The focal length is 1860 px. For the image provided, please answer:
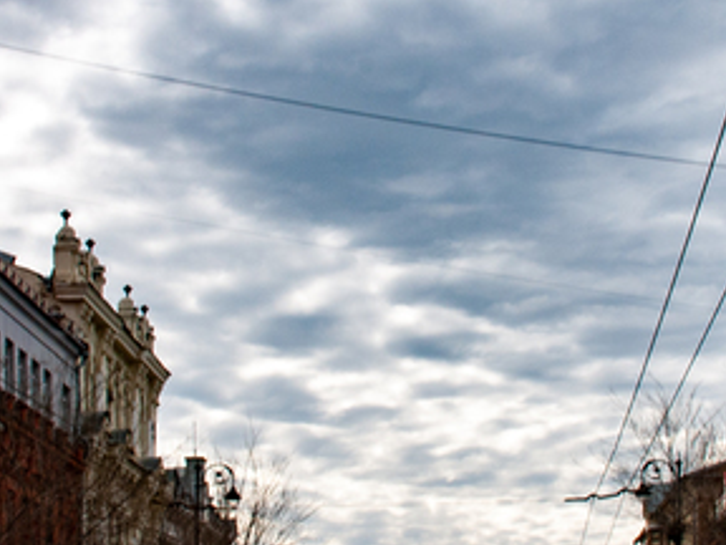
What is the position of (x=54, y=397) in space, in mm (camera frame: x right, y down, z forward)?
(-8910, 3601, 53871)

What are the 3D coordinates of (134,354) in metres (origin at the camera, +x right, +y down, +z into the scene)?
(-7.96, 2.86, 65.10)

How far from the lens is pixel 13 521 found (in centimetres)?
3834

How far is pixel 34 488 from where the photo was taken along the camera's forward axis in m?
40.3

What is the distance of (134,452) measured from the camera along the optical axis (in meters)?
63.8

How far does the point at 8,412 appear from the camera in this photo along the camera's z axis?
4408cm

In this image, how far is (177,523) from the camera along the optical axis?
5373 centimetres

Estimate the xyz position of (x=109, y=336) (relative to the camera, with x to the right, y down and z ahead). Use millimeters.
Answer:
(-8382, 2126, 61731)

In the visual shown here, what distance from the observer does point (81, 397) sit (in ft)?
177

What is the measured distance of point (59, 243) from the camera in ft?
188

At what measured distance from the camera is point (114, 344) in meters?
62.6

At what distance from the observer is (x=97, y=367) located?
60.3 meters
